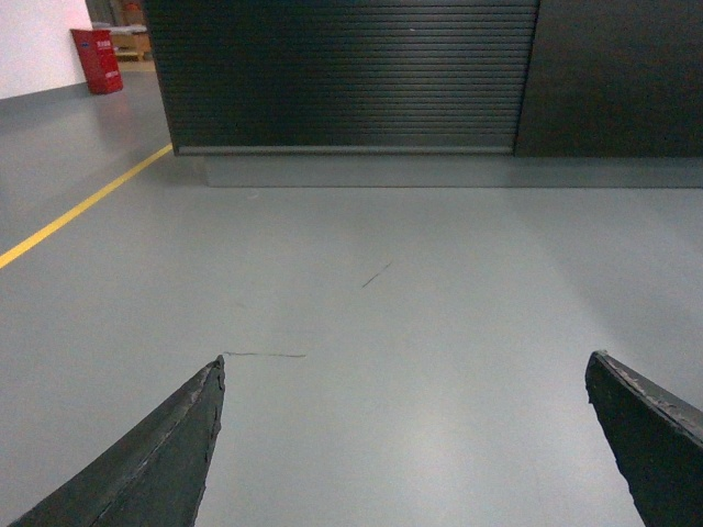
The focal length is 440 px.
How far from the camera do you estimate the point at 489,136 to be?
62.02 inches

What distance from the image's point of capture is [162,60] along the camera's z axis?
1.489 metres

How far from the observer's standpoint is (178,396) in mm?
86

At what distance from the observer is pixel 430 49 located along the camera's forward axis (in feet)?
4.749

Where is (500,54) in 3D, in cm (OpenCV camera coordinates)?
(45.5, -72.1, 145.1)

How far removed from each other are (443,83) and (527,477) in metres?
1.244

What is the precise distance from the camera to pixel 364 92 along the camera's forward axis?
4.984 ft

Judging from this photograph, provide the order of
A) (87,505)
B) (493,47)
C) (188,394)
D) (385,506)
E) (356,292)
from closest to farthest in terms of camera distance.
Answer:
(87,505)
(188,394)
(385,506)
(356,292)
(493,47)

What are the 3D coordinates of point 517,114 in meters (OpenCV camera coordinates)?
(0.545, -0.557, 1.546)

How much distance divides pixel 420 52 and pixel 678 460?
157.9 cm

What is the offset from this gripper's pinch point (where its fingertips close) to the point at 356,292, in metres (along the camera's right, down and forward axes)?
(-0.019, 0.023, 1.077)

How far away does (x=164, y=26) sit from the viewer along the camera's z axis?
4.753 feet

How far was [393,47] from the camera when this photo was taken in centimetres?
144.8

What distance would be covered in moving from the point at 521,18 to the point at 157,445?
1.655 m

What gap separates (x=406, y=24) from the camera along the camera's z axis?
55.66 inches

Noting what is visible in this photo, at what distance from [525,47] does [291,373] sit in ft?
4.161

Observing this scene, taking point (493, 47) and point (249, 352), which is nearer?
point (249, 352)

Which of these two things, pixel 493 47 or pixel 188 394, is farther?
pixel 493 47

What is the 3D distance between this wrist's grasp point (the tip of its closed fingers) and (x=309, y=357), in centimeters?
89.2

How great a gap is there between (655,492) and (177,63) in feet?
5.716

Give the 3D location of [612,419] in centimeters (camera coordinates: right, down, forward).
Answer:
(4.9, 2.8, 8.7)

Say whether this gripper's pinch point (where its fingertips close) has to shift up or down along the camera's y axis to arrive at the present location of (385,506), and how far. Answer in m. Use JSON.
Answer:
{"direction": "down", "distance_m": 0.326}

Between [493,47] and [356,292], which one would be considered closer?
[356,292]

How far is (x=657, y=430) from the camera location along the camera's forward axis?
0.249 feet

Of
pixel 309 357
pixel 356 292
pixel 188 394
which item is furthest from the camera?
pixel 356 292

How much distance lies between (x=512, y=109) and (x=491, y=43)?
22.5 cm

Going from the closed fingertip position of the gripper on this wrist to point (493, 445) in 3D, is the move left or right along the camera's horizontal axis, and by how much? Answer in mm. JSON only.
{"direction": "right", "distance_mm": 218}
